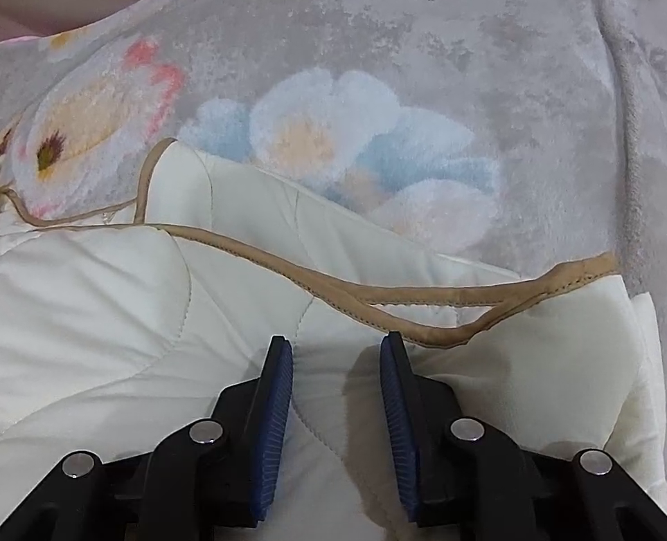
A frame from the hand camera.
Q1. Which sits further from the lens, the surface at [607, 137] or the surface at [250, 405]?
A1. The more distant is the surface at [607, 137].

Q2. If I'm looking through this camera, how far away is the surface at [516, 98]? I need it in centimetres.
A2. I'd say 18.6 cm.

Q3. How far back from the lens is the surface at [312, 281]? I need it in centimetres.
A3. About 13.5 cm from the camera.

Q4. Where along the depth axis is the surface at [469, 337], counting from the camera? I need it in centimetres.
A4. Roughly 11.9 cm.

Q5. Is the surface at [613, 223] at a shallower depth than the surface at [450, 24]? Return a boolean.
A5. true

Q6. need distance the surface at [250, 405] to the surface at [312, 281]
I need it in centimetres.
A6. About 5.3 cm apart.

